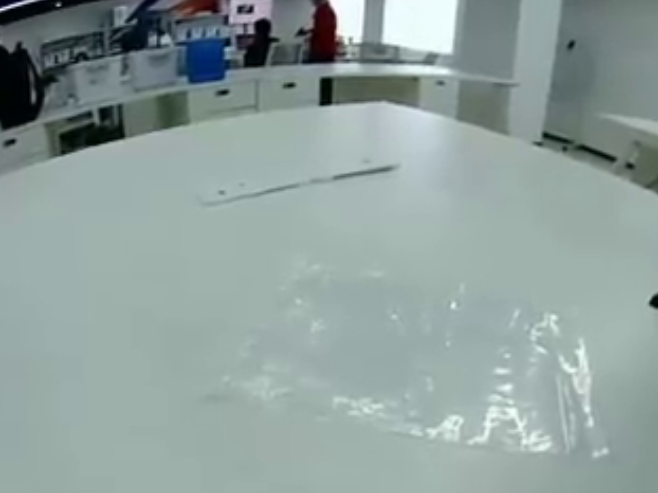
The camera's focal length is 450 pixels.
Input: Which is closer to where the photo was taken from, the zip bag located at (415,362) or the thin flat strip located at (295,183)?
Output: the zip bag
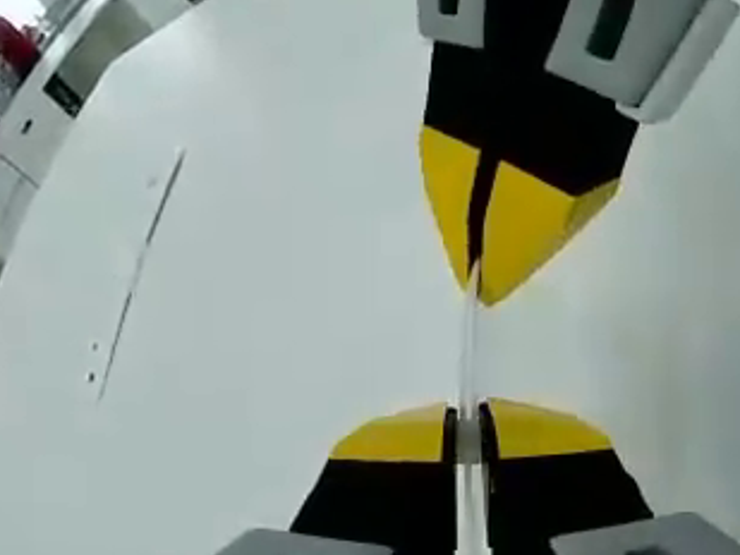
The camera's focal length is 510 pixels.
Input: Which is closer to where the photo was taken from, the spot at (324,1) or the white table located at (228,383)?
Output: the white table located at (228,383)
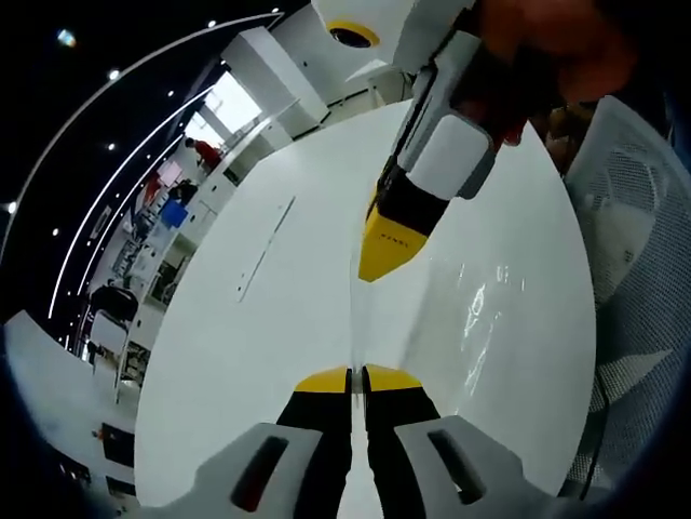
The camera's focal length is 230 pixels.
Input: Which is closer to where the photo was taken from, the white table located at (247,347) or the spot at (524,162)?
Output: the spot at (524,162)
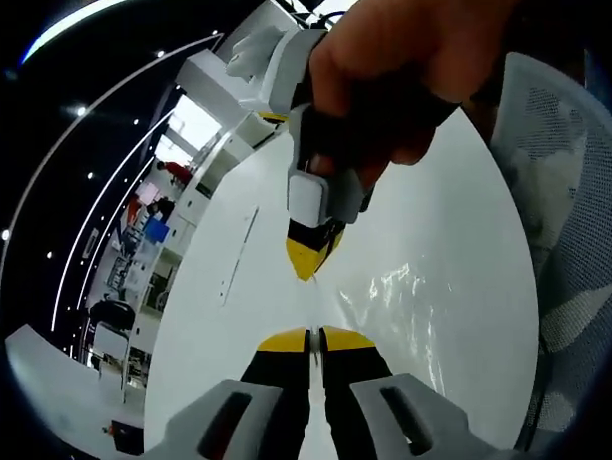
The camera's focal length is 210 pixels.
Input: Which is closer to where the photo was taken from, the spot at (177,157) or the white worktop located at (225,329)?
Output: the white worktop located at (225,329)
